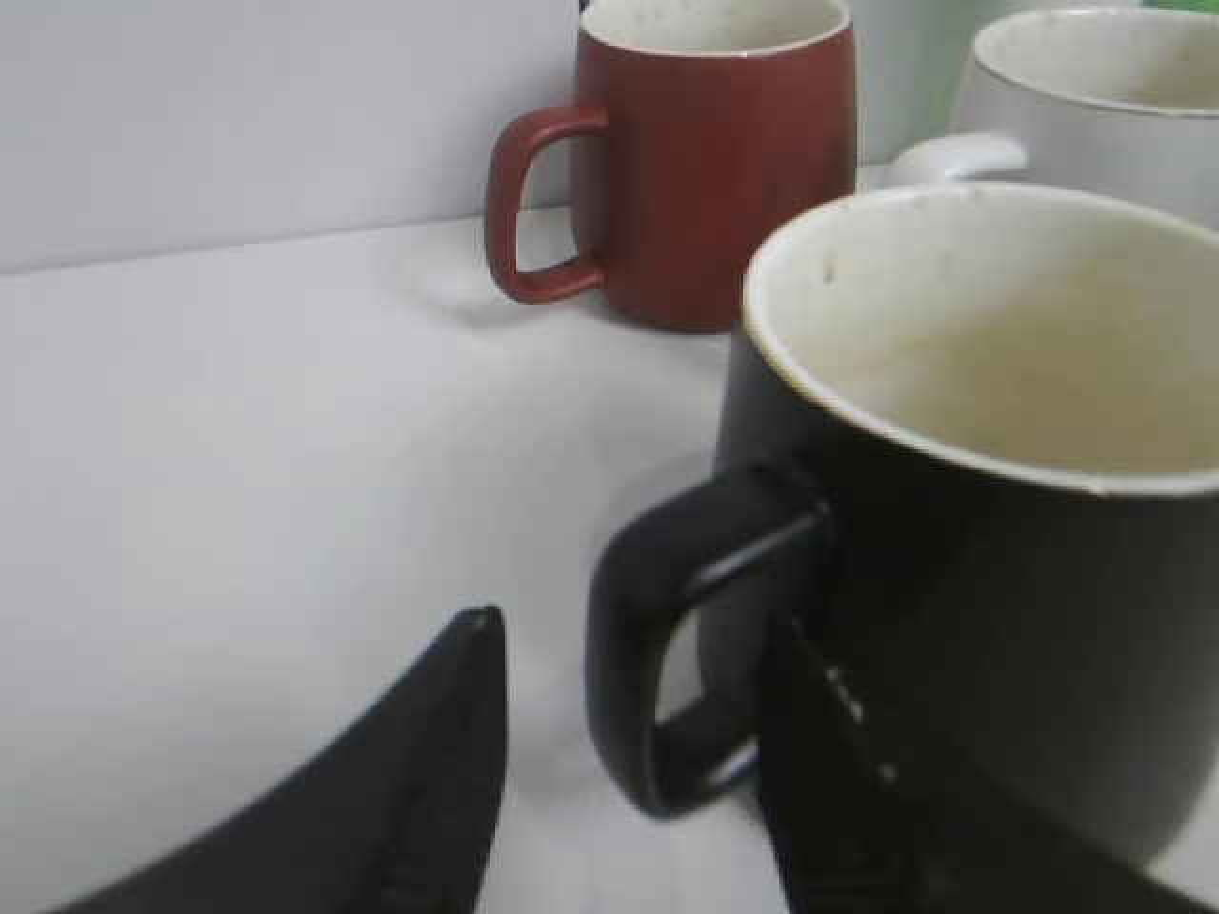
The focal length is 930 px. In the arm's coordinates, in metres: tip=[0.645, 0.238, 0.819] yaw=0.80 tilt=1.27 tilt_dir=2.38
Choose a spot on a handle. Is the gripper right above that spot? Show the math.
Handle: at (658, 638)
Where the gripper would land: (627, 672)
Error right in the image: about 0.004 m
Error up in the image: about 0.002 m
Image right, in the arm's axes = (cos(yaw), sin(yaw)) = (cos(0.80), sin(0.80)) = (0.697, 0.717)
Image up, in the arm's axes = (-sin(yaw), cos(yaw)) = (-0.717, 0.697)
Move = error right * image right + error up * image up = 0.004 * (0.697, 0.717) + 0.002 * (-0.717, 0.697) = (0.001, 0.004) m
Goal = tip + move = (0.645, 0.238) + (0.001, 0.004) = (0.646, 0.242) m
Distance to move = sqrt(0.001^2 + 0.004^2) = 0.004 m
Lined up (within 0.02 m)? 0.004 < 0.02, so yes
